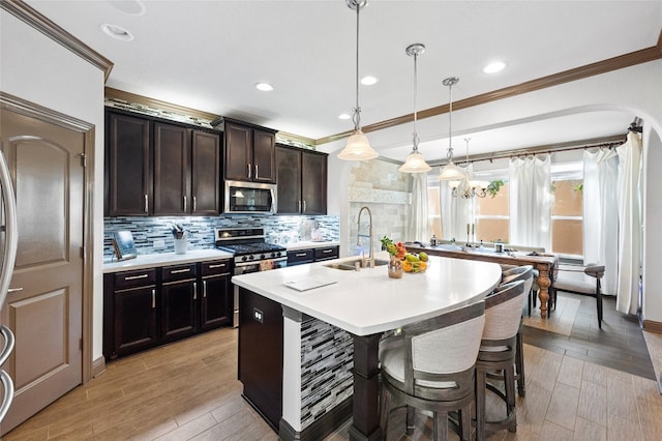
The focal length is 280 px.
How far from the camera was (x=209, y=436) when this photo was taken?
5.92ft

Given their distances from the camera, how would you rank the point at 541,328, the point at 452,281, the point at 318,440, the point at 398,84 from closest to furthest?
1. the point at 318,440
2. the point at 452,281
3. the point at 398,84
4. the point at 541,328

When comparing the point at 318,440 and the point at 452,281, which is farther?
the point at 452,281

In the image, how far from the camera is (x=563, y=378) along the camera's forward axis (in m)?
2.42

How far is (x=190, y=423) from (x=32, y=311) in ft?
4.39

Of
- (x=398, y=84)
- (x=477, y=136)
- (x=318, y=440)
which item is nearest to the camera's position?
(x=318, y=440)

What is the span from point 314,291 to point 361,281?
1.39 feet

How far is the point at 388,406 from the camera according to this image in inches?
63.2

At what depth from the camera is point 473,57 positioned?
7.80 ft

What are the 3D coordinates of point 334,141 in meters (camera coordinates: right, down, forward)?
(0.06, -1.37, 4.91)

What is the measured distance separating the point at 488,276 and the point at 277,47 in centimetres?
244

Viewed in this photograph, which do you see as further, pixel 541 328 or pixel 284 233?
pixel 284 233

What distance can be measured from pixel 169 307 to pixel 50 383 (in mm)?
1017

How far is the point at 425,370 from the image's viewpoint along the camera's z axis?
132cm

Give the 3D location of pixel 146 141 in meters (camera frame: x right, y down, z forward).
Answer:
(-1.96, -0.84, 3.03)

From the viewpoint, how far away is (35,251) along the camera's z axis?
6.50ft

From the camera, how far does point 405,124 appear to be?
12.7ft

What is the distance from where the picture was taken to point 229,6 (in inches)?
71.9

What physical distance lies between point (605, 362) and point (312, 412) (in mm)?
2848

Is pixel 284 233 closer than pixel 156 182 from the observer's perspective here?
No

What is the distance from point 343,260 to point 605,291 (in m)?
4.96

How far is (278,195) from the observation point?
14.4 ft

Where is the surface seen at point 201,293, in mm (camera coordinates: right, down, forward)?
(-1467, 824, 3217)
